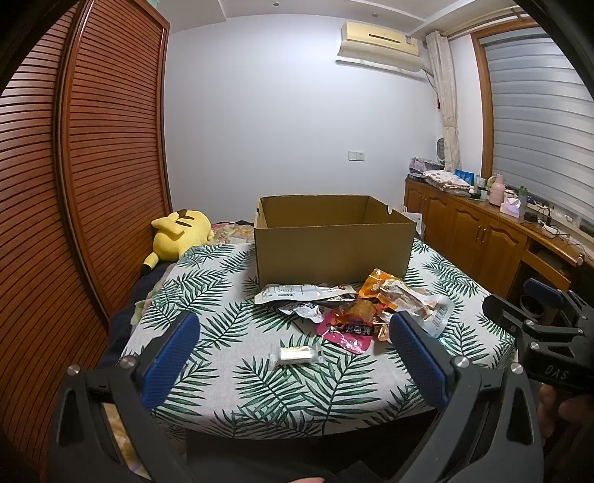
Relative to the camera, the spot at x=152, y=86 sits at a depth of 32 inches.
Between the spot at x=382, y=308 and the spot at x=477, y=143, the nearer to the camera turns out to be the spot at x=382, y=308.
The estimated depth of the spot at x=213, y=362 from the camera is 10 inches.
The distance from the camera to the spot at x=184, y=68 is 61 inches.
